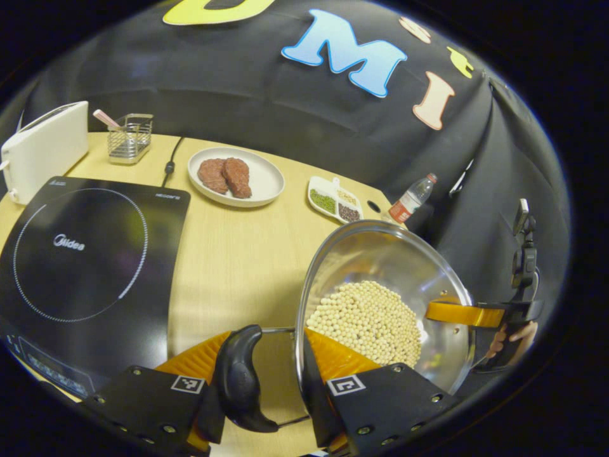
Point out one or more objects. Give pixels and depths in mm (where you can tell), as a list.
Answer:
- white toaster (46, 148)
- white divided tray (335, 199): 552 mm
- flat black induction cooktop (85, 254)
- wire basket (130, 136)
- round white plate (269, 184): 458 mm
- wooden table (237, 254): 312 mm

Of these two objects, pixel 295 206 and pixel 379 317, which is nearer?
pixel 379 317

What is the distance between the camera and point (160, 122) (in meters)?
0.361

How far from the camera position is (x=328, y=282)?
9.03 inches

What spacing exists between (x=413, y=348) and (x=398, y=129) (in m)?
0.650

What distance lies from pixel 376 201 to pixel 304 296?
676 millimetres

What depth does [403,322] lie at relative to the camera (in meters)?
0.248

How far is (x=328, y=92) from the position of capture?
40.3cm

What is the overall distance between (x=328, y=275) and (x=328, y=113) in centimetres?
47.4

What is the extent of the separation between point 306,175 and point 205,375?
1.887ft

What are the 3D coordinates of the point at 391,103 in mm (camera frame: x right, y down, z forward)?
(275, -406, 441)

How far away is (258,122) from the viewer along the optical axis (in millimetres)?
450

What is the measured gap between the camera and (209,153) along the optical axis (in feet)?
1.349

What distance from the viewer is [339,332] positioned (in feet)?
0.670

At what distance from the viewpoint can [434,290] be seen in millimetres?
262

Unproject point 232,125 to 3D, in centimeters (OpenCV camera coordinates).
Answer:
(-17.4, -30.8, 43.9)

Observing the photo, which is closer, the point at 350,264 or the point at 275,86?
the point at 350,264

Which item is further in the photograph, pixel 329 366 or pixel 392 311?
pixel 392 311
